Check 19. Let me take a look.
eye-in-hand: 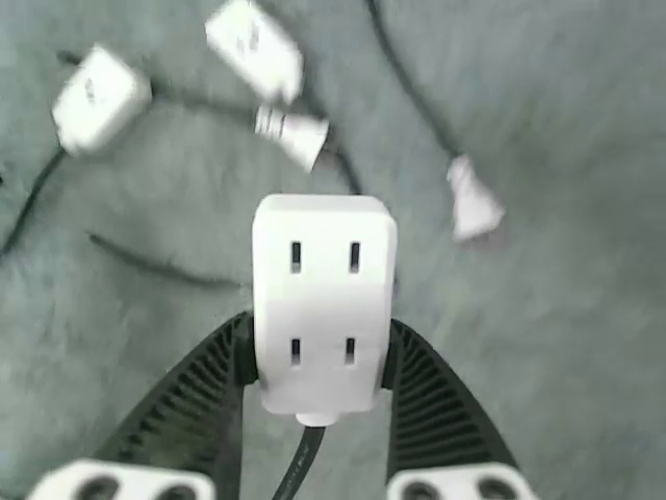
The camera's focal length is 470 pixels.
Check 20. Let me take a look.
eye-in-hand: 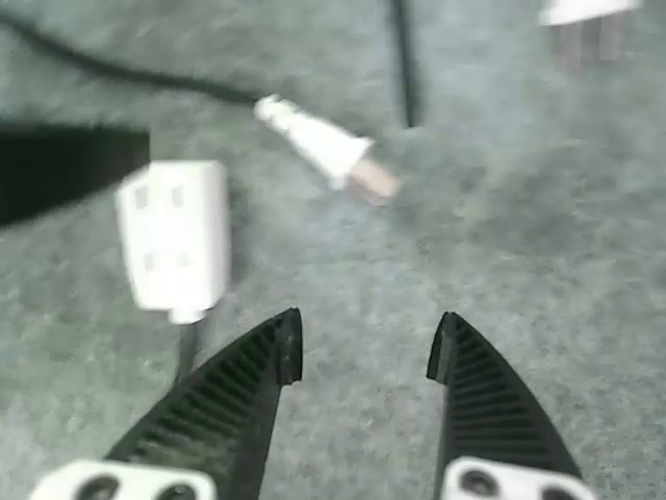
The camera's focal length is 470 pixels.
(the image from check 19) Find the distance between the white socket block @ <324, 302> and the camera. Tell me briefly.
About 11.0 cm from the camera.
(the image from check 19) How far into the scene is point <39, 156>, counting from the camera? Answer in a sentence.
It's 27.7 cm away.
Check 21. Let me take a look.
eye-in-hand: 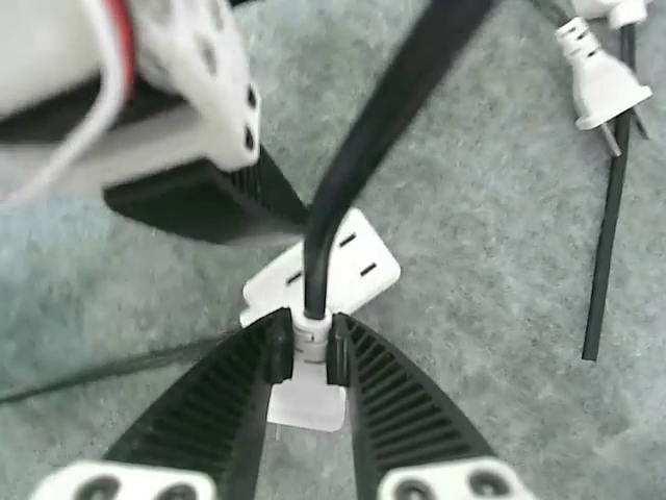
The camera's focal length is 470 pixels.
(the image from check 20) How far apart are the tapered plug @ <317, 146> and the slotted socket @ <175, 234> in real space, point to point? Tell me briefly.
Best guess: 5.7 cm.
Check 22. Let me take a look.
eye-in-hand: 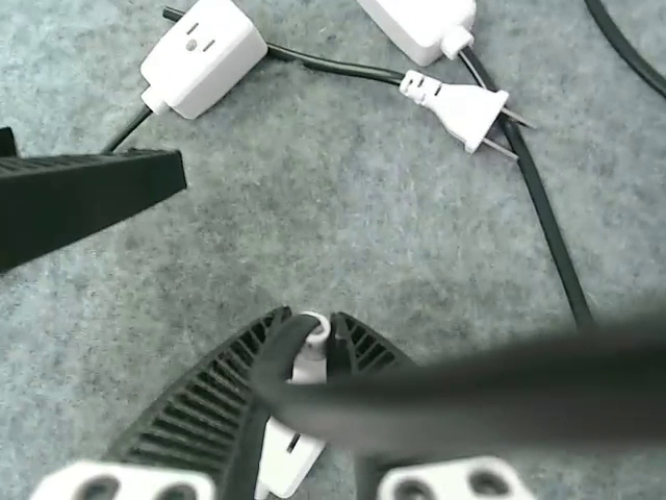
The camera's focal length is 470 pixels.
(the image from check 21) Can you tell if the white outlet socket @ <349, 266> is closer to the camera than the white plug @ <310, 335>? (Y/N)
N
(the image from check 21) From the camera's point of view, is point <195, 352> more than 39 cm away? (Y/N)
N
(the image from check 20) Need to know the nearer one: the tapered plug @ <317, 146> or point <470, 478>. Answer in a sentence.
It's point <470, 478>.
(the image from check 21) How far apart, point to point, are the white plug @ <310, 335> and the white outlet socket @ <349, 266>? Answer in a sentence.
That's roughly 4.7 cm.
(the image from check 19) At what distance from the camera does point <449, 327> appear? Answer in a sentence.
I'd say 26.7 cm.
